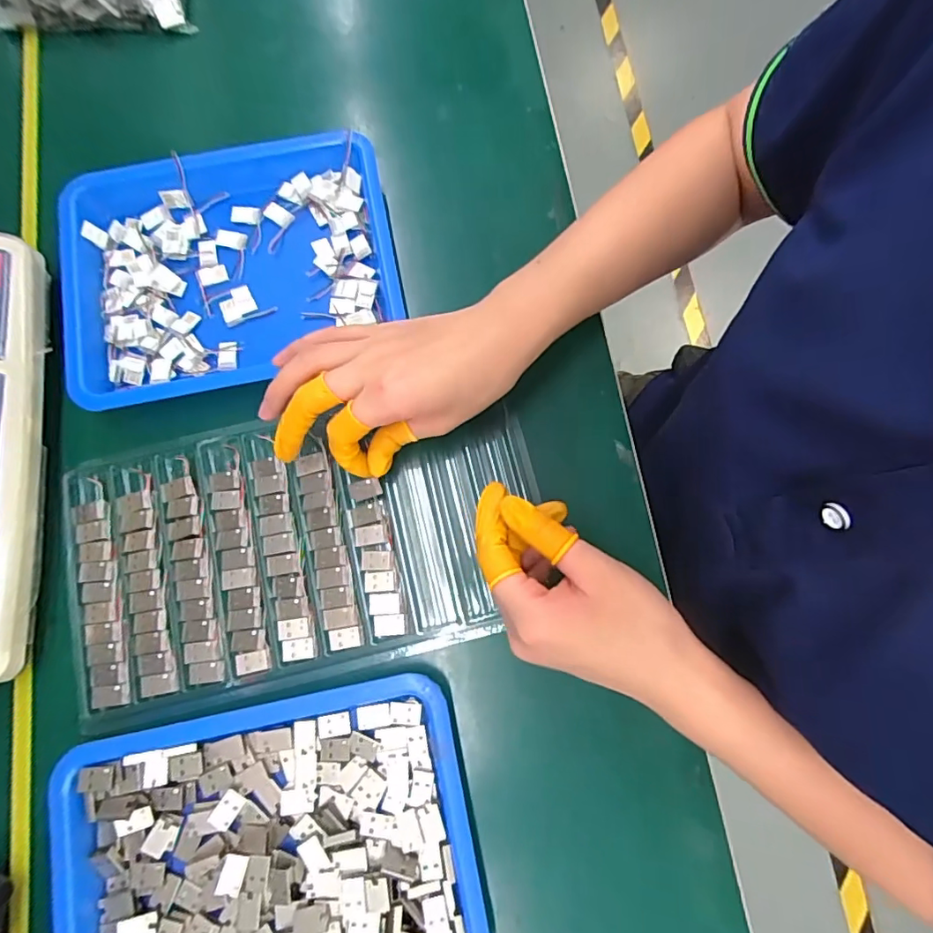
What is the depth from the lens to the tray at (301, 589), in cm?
33.1
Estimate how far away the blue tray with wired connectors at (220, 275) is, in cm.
35.4
